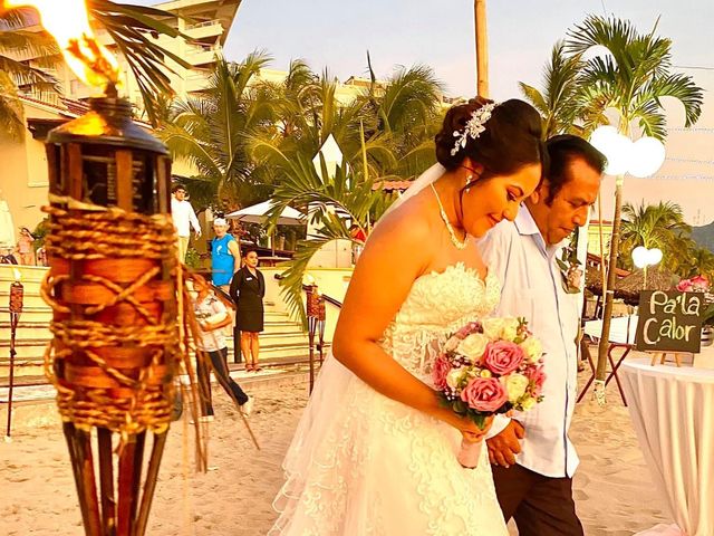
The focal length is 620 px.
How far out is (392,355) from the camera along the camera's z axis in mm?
1845

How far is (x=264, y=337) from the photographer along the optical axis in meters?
11.1

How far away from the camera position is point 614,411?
285 inches

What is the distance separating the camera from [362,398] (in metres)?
1.87

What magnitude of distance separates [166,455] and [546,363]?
13.9 feet

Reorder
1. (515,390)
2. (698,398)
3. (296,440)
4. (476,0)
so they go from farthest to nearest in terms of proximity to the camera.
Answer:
(476,0), (698,398), (296,440), (515,390)

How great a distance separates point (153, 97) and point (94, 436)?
1.58 m

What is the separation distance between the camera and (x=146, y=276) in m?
0.74

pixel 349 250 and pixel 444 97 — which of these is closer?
pixel 349 250

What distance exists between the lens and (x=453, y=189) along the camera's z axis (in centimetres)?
192

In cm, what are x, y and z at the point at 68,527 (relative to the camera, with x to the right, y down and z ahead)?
(-185, 166, 397)

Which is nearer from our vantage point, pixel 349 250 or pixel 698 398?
pixel 698 398

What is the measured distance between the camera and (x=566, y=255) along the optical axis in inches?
143

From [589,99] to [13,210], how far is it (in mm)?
16245

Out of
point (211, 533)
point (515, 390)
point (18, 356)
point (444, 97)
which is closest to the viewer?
point (515, 390)

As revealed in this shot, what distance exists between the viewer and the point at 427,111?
22.9 metres

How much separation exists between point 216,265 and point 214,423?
456cm

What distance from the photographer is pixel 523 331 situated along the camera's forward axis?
1724mm

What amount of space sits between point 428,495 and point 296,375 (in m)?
7.59

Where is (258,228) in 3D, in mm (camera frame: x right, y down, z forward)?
(-3539, -1420, 22219)

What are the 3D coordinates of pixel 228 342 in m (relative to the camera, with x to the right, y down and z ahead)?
(-2.42, 1.39, 11.64)

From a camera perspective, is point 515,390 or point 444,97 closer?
point 515,390

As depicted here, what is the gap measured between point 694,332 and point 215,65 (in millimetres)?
20493
